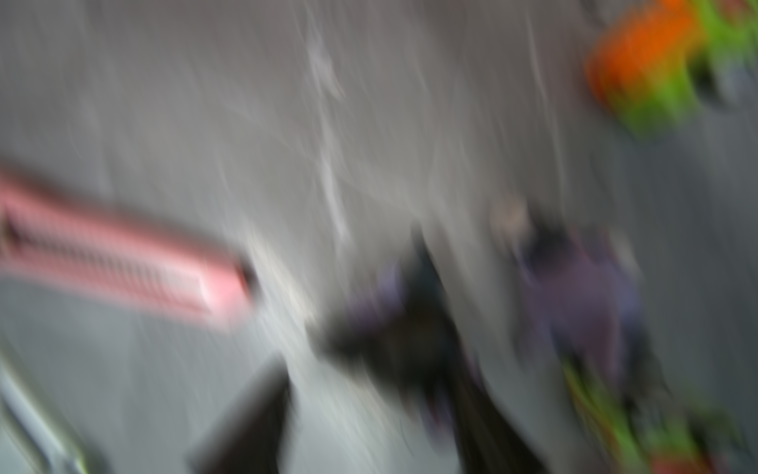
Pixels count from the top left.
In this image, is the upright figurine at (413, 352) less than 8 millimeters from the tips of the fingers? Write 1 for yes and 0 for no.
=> 0
